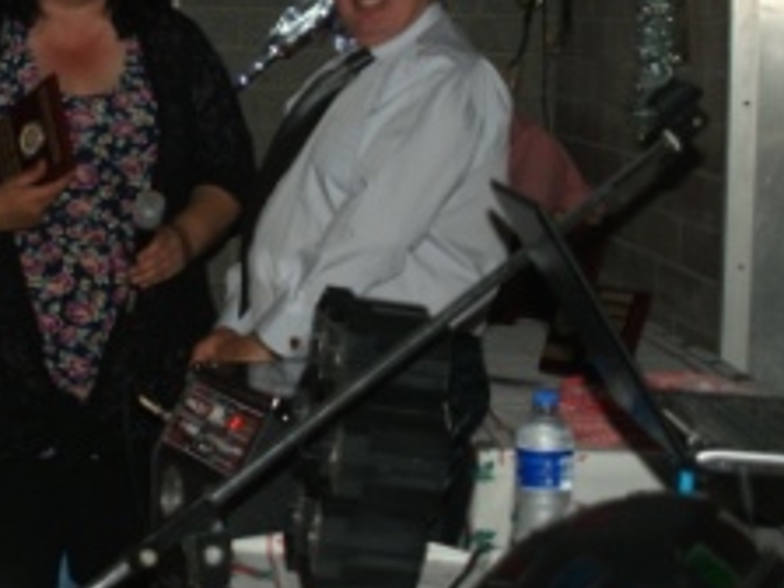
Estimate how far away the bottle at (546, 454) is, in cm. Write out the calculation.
Edge pixels: (543, 386), (538, 529)
Real span ≈ 16.8 cm
Span in the image = √((543 − 538)² + (529 − 386)²) = 143 px
Focal length ≈ 2610 px
Distance = focal length × real span ÷ span in the image = 2610 × 16.8 ÷ 143 = 306.6 cm
